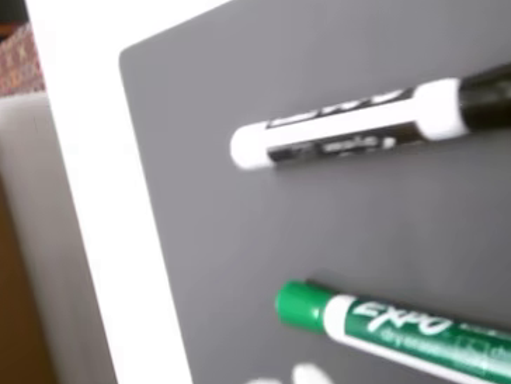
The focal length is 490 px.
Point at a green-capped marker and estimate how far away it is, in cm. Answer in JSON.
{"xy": [454, 341], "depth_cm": 15.0}
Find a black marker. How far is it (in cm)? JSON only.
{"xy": [414, 120], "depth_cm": 14.1}
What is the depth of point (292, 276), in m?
0.217
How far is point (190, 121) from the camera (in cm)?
24.8
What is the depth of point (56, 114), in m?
0.370
